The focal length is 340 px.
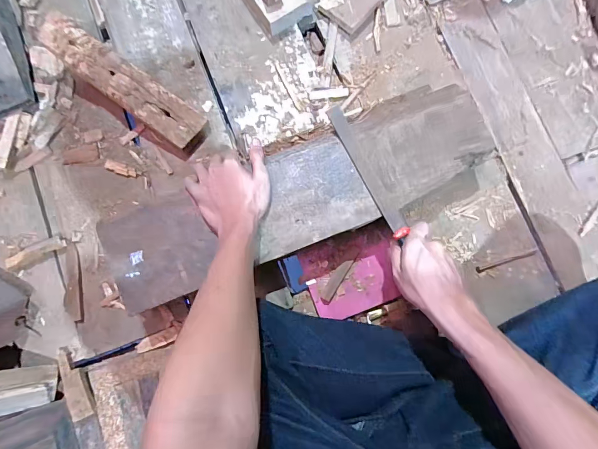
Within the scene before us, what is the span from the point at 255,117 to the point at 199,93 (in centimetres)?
11.2

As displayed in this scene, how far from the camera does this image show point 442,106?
499 mm

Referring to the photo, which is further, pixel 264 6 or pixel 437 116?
pixel 264 6

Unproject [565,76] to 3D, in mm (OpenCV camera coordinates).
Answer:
(450, -250, 587)

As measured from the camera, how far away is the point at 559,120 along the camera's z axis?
1.905 ft

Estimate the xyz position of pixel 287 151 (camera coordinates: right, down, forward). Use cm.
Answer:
(-1.7, -10.6, 49.6)

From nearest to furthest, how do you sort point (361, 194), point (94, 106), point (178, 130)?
1. point (361, 194)
2. point (178, 130)
3. point (94, 106)

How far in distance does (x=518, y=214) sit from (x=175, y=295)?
550 millimetres

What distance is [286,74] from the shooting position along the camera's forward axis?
600mm

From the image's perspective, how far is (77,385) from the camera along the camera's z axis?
1.758 ft

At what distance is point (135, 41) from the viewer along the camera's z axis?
62.1 centimetres

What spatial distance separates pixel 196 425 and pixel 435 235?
0.46 m

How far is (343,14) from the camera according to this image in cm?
59.3

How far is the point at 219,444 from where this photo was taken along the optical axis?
0.693 ft

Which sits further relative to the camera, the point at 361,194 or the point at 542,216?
the point at 542,216

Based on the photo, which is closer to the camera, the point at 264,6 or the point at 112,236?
the point at 112,236

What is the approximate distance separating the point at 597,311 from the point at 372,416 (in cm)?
27.7

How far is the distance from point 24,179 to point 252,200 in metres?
0.45

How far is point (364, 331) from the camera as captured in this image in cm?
46.0

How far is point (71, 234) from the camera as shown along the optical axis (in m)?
0.58

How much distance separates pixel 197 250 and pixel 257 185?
5.03 inches

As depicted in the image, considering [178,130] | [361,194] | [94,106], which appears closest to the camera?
[361,194]

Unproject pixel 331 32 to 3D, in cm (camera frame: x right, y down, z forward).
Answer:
(5.7, -33.8, 60.8)
